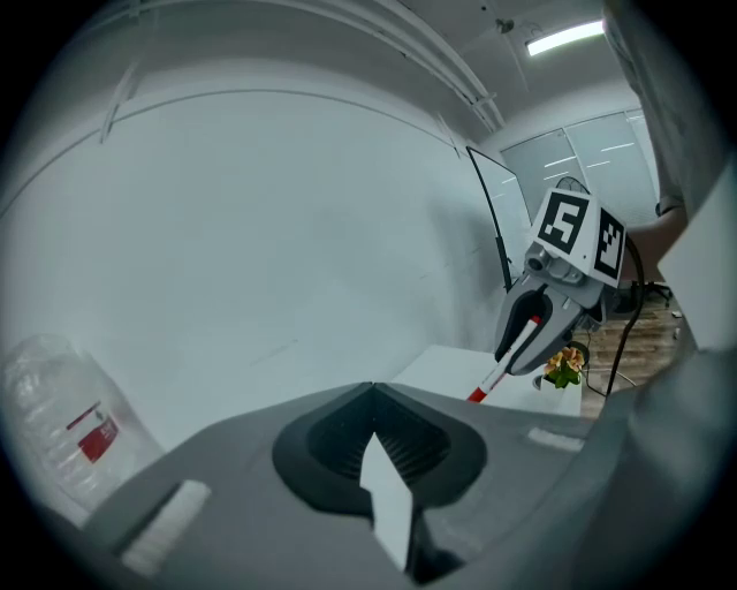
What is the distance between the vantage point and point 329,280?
1.887ft

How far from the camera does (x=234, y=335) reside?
15.88 inches

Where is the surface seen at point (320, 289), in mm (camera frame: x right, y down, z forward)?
(-162, -18, 556)

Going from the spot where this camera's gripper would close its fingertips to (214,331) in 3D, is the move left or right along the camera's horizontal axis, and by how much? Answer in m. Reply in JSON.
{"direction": "left", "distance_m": 0.430}

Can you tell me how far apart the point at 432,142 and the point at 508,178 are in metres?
0.717

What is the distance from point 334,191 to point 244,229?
0.350 metres

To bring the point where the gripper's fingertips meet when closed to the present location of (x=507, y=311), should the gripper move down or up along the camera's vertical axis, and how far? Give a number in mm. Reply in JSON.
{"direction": "up", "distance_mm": 32}

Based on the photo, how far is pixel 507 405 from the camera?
36.0 centimetres

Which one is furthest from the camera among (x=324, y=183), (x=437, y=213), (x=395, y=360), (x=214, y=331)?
(x=437, y=213)

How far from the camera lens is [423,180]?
3.018 ft

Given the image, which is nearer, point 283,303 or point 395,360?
point 283,303

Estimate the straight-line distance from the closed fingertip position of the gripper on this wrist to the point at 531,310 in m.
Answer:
0.204

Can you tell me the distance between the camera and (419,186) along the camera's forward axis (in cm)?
89.1

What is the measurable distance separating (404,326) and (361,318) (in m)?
0.228

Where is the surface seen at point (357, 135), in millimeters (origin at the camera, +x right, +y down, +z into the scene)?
(-61, -780, 668)

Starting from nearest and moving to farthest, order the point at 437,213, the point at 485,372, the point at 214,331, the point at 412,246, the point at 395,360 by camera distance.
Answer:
1. the point at 214,331
2. the point at 485,372
3. the point at 395,360
4. the point at 412,246
5. the point at 437,213

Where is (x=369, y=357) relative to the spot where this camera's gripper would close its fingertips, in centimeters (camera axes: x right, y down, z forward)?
(-1.2, 18.6, 53.2)

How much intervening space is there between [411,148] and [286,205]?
36.73 inches

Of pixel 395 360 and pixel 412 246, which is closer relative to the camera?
pixel 395 360

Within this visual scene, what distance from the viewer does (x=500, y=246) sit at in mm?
820

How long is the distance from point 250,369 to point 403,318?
1.984 feet

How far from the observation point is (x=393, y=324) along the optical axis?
0.717 m

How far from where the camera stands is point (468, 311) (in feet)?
3.608

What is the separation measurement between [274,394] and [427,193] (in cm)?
122.0

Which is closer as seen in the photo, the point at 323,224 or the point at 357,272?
the point at 323,224

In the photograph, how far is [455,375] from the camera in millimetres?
547

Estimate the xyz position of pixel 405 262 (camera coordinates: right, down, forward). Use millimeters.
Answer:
(165, -153, 781)
